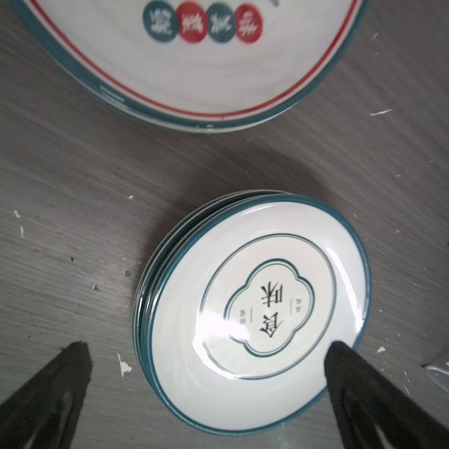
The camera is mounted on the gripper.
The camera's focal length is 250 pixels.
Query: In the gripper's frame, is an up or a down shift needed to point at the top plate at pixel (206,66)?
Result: up
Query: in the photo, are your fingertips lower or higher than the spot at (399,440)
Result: higher
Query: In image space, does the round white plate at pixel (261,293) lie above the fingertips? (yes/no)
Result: yes
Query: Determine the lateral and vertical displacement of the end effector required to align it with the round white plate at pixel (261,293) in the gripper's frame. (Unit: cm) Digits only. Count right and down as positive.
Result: +4.2, +3.7
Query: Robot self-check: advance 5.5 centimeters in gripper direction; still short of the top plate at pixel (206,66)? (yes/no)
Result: yes
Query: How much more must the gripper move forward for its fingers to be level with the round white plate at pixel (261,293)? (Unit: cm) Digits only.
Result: 7.2
